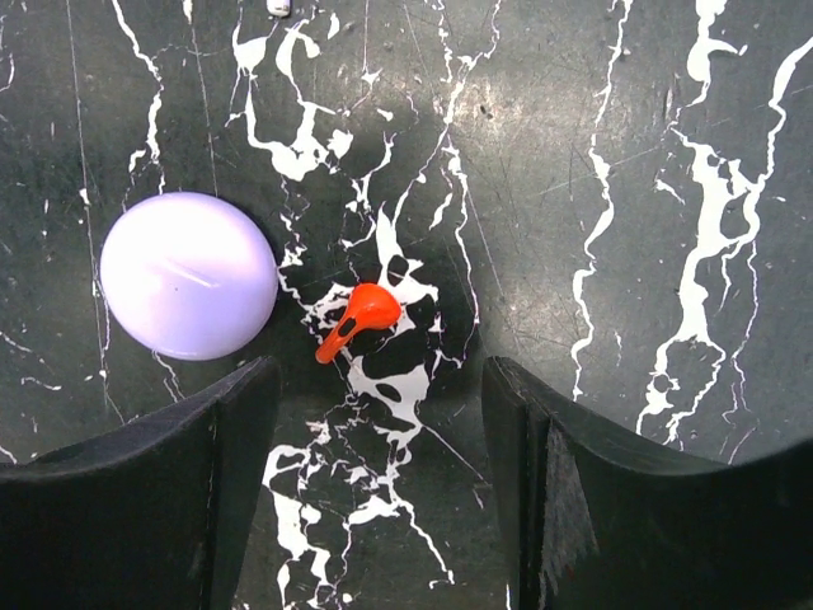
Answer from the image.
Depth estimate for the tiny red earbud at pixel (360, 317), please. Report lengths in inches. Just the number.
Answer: 5.9
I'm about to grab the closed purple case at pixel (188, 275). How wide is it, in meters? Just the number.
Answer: 0.048
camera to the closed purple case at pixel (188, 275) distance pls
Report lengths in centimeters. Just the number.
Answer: 13.6
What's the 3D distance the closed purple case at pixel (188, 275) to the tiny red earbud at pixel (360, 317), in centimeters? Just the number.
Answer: 4.9
